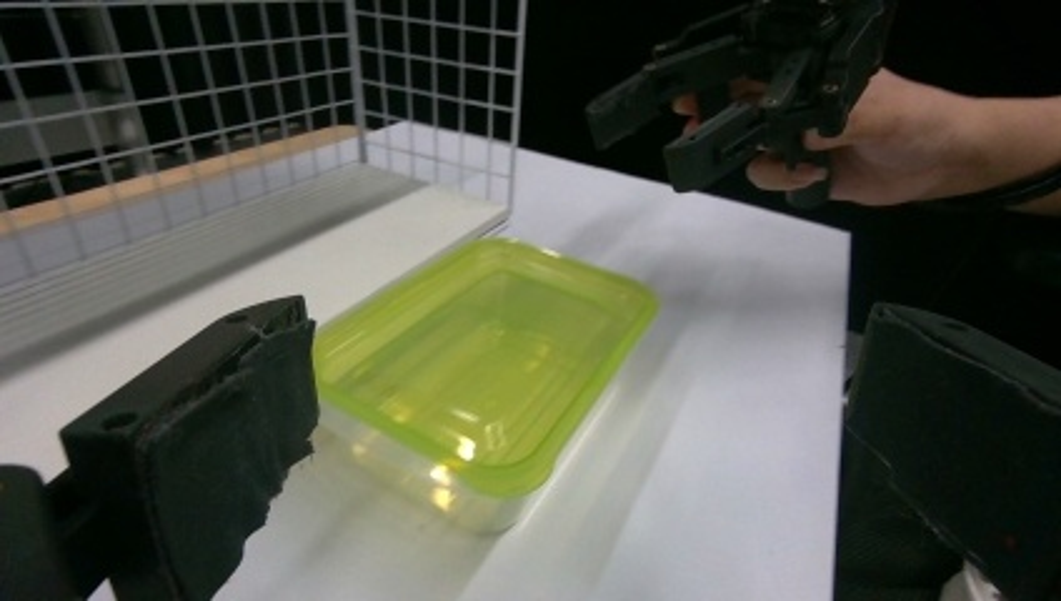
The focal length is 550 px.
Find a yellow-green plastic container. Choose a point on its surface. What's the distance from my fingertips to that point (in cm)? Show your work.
Where the fingertips would meet: at (576, 336), depth ≈ 11.4 cm
Yellow-green plastic container: at (474, 356), depth ≈ 29.5 cm
Ahead = object depth - fingertip depth = 29.5 - 11.4 = 18.1 cm
Right of the fingertips ≈ -4.0 cm
Down from the fingertips ≈ 2.3 cm
Distance = √(ahead² + right² + down²) = √(18.1² + (-4.0)² + 2.3²) = 18.7 cm
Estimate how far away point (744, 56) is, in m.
0.273
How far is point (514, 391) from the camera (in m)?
0.276
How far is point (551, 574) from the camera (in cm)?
19.7
